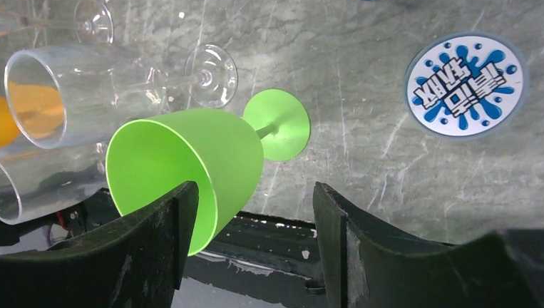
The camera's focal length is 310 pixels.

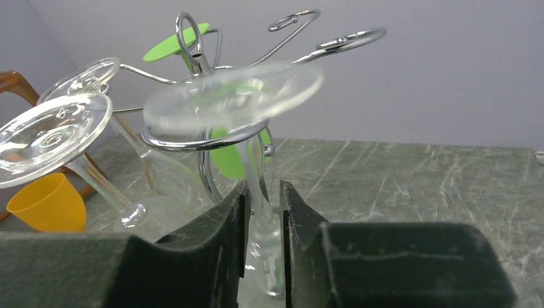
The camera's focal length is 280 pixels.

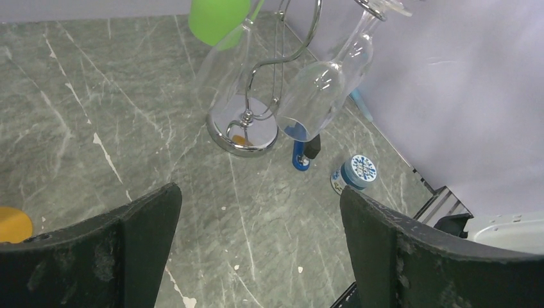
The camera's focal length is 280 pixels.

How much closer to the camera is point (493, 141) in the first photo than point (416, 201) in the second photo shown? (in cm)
22.3 centimetres
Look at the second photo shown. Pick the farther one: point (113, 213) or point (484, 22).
point (113, 213)
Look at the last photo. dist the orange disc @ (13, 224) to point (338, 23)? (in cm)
81.0 centimetres
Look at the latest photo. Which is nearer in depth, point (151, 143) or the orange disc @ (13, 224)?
the orange disc @ (13, 224)
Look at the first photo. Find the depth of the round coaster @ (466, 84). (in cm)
17.9 centimetres
